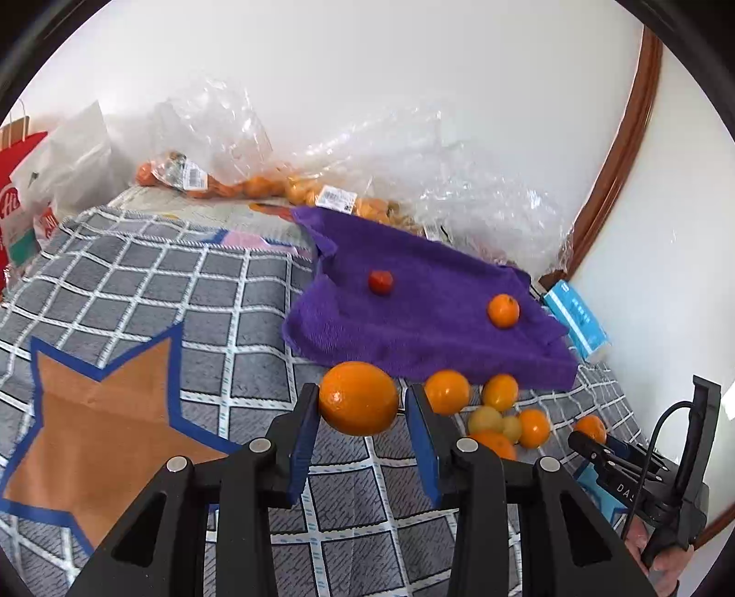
Between the spot at pixel (200, 415) and the spot at pixel (437, 401), the one that lies farther from the camera is the spot at pixel (437, 401).
The spot at pixel (593, 293) is at a depth of 57.9 centimeters.
The spot at pixel (343, 140) sits 38.3 centimeters from the camera.
Comparing the spot at pixel (433, 406) with the spot at pixel (478, 461), the nearer to the camera is the spot at pixel (478, 461).
From the lens, the spot at pixel (173, 398) is about 12.3 centimeters away.
The segment joining the spot at pixel (200, 415) and the spot at pixel (433, 406) has a length of 14.9 centimeters.
Measured in 3D, the distance from the spot at pixel (593, 293) to the spot at pixel (173, 398) is 84.5 centimeters.
